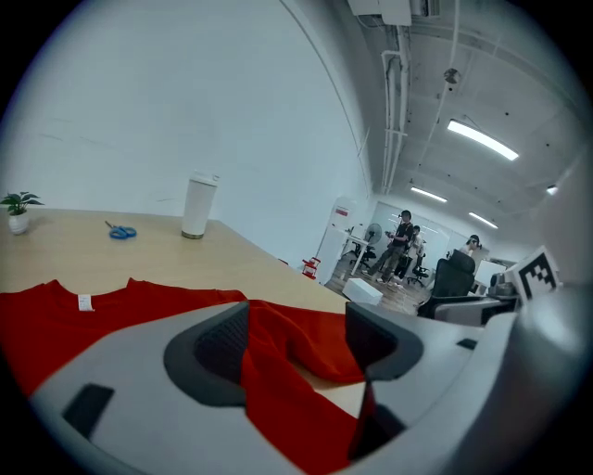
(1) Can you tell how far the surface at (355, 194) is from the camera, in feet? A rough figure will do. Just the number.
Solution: 9
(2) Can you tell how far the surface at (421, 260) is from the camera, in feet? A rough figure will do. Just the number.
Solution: 12
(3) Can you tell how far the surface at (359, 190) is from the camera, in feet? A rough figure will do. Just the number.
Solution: 9
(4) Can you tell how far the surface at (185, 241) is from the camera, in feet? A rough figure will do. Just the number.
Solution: 1
